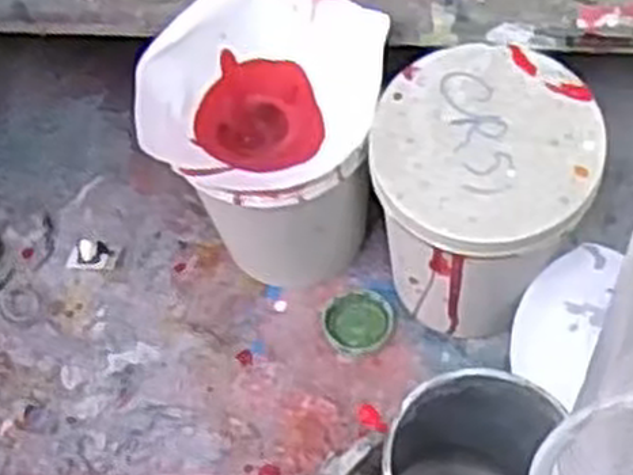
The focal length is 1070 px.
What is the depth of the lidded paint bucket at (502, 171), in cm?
57.4
